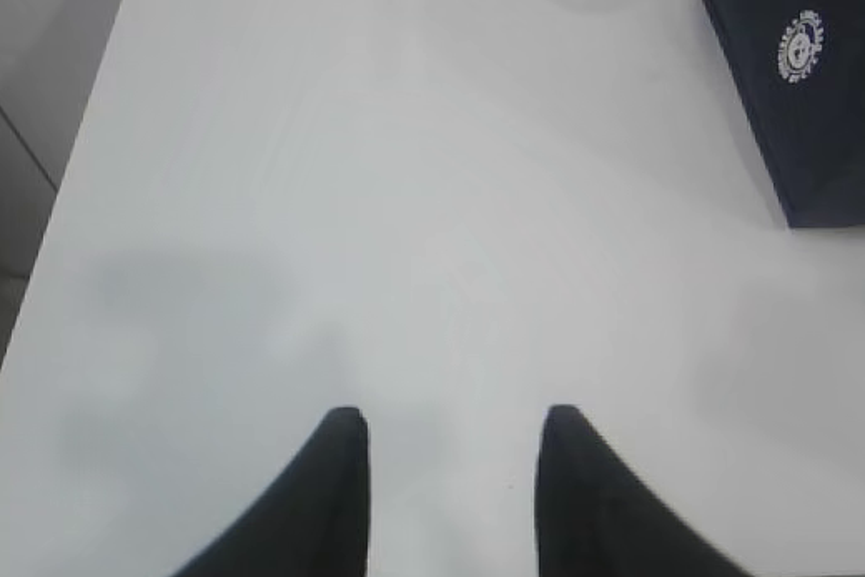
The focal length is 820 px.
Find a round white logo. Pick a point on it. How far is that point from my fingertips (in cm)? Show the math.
Where the fingertips would meet: pixel (454, 490), depth ~ 12.0 cm
Round white logo: pixel (804, 39), depth ~ 40.5 cm
Ahead = object depth - fingertip depth = 40.5 - 12.0 = 28.5 cm
Right of the fingertips ~ 17.8 cm
Down from the fingertips ~ -13.8 cm
Distance = sqrt(ahead**2 + right**2 + down**2) = sqrt(28.5**2 + 17.8**2 + (-13.8)**2) = 36.3 cm
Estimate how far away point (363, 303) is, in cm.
42.1
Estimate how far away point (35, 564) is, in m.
0.35
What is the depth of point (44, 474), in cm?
37.9
